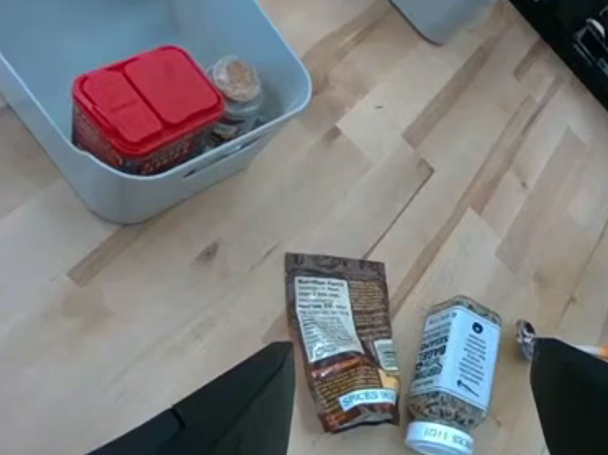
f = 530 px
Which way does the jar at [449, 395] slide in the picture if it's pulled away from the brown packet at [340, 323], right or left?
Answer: right
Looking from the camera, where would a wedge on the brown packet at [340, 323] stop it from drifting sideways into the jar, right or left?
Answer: right
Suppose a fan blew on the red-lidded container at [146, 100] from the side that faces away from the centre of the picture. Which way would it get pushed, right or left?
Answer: right
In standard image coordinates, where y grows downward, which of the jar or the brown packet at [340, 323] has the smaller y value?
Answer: the brown packet
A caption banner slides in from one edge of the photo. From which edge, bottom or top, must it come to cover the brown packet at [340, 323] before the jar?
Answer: top
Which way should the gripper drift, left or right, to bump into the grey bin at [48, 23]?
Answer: left
